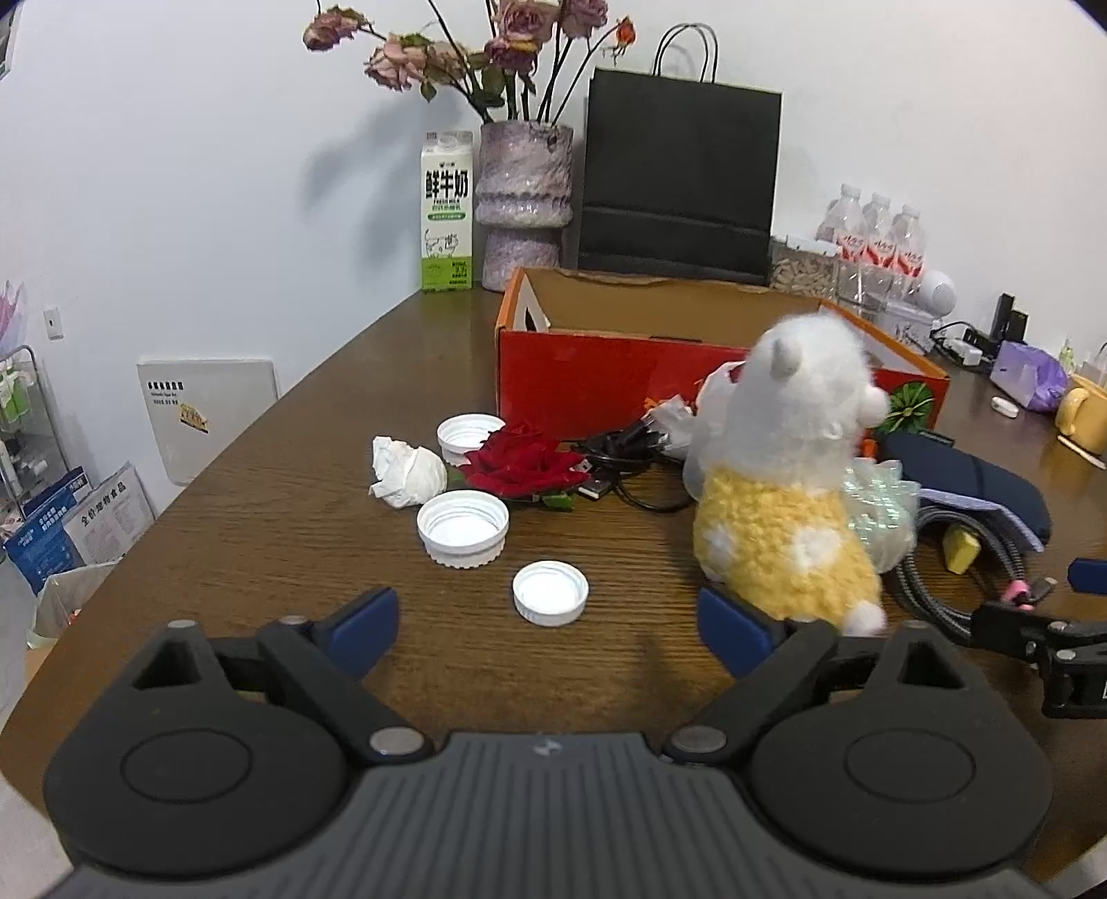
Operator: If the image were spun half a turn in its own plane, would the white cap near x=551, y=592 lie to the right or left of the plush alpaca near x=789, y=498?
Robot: Right.
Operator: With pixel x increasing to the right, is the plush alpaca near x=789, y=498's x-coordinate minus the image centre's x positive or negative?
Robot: Positive.
